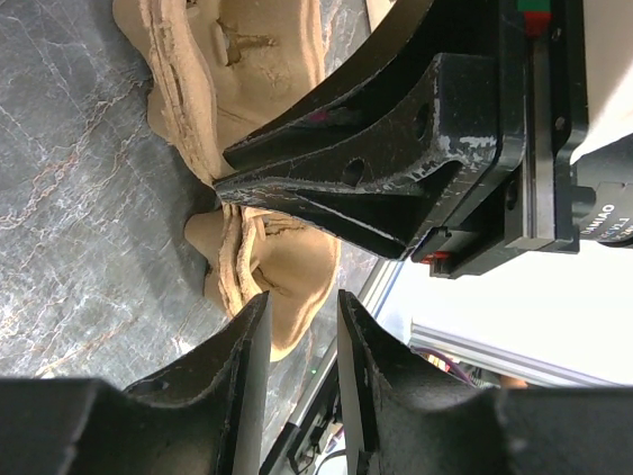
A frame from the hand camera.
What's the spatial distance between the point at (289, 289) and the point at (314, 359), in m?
It comes to 0.202 m.

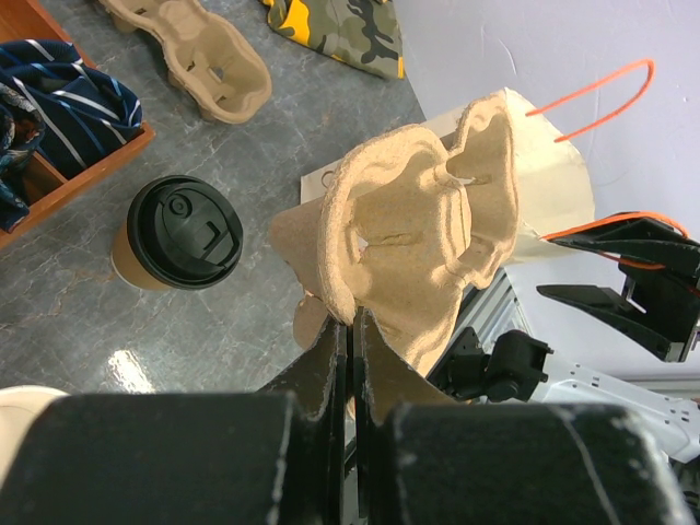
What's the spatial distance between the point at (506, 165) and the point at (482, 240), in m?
It comes to 0.042 m.

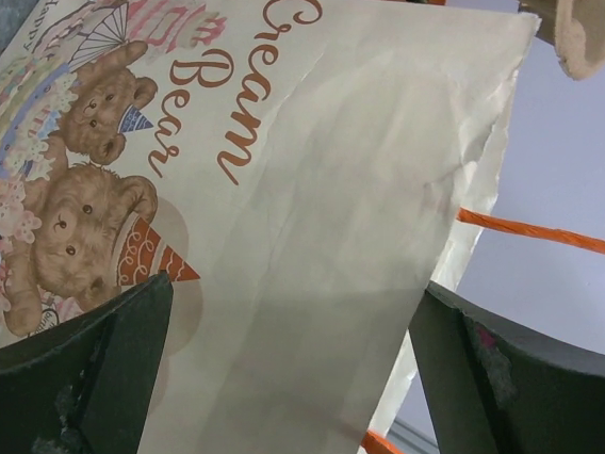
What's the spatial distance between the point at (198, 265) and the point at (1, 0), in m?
It comes to 0.213 m.

